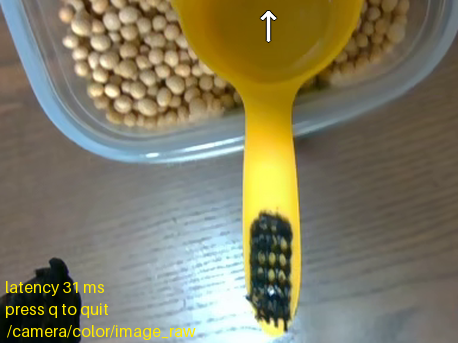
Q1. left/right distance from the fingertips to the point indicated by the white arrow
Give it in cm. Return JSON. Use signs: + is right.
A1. {"right_cm": 0.3}

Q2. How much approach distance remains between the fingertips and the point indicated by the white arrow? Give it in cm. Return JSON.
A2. {"value_cm": 8.4}

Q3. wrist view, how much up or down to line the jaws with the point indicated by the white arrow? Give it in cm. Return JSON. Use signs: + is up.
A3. {"up_cm": 5.9}

